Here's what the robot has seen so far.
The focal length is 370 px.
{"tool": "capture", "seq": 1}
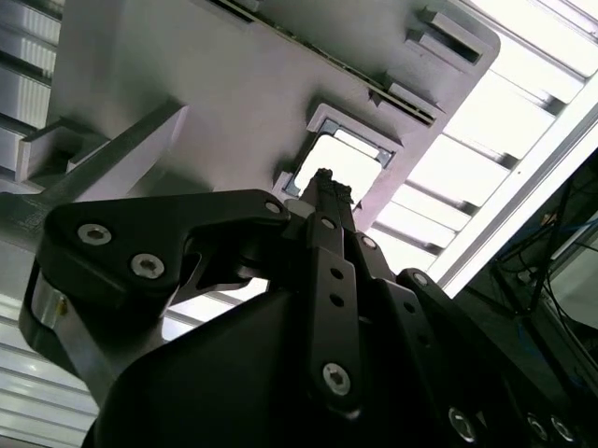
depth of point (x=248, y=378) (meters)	0.064
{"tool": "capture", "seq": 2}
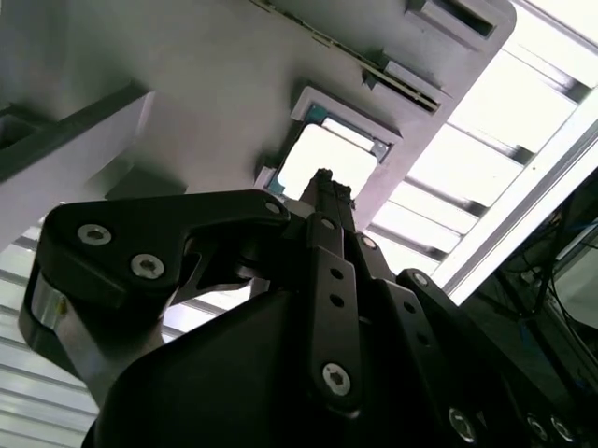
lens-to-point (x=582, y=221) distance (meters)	1.138
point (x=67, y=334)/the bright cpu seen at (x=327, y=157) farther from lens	bright cpu seen at (x=327, y=157)
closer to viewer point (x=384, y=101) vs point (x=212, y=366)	point (x=212, y=366)
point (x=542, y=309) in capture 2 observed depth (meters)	1.023
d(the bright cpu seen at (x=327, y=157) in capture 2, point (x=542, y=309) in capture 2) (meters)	1.102
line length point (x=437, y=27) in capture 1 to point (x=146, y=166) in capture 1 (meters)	0.162
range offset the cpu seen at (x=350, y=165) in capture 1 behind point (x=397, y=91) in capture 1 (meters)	0.032
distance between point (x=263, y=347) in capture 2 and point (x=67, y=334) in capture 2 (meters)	0.039
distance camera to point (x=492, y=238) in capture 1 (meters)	0.271
